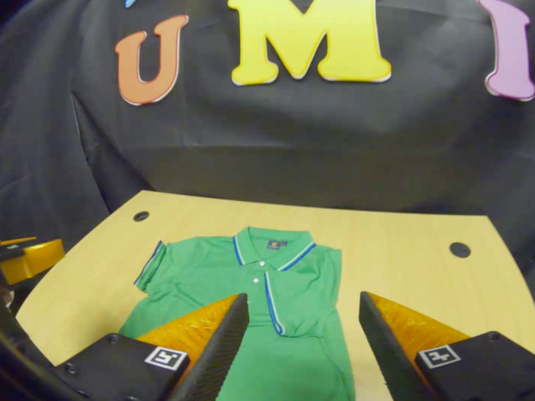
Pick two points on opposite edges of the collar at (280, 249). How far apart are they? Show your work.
Actual size ≈ 15.7 cm
Endpoints: (233, 246), (307, 252)
Apparent size = √((307 - 233)² + (252 - 246)²) = 74 px
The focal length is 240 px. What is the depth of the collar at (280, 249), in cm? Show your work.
Distance from the camera = focal length × actual size / apparent size = 240 × 15.7 / 74 = 50.9 cm
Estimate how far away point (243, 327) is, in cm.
12.7
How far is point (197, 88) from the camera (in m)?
0.523
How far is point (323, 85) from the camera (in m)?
0.466
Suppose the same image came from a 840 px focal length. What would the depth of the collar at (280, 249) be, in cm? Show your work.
Distance from the camera = focal length × actual size / apparent size = 840 × 15.7 / 74 = 178.2 cm
